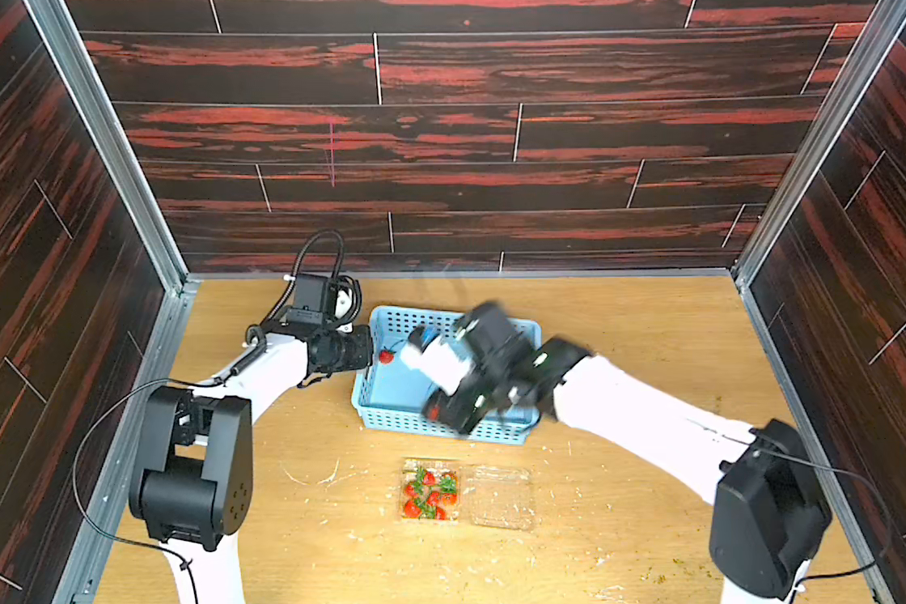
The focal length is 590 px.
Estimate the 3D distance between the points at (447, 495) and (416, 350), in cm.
26.9
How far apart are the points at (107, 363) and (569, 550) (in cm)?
81.3
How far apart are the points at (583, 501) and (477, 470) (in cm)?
17.0
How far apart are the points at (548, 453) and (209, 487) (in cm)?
59.4
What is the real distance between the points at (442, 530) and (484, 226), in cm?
57.5
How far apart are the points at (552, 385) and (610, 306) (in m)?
0.631
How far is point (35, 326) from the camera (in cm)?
83.7
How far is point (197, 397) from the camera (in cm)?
56.0
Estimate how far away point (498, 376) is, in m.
0.670
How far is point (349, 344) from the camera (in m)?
0.882
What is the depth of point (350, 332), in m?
0.908
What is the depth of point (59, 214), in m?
0.884
